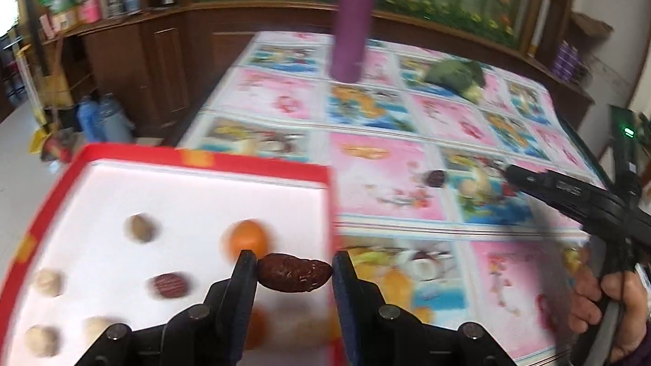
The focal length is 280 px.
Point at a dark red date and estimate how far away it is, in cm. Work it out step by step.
Position in the image: (283, 272)
Edge pixels: (290, 292), (296, 257)
Apparent span = sqrt((296 - 290)^2 + (292 - 257)^2) = 36 px
Actual span ≈ 1.5 cm
Distance from the camera = focal length * actual span / apparent span = 280 * 1.5 / 36 = 11.7 cm
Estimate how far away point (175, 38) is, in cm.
120.1
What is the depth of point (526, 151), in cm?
35.7
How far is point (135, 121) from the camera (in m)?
1.452
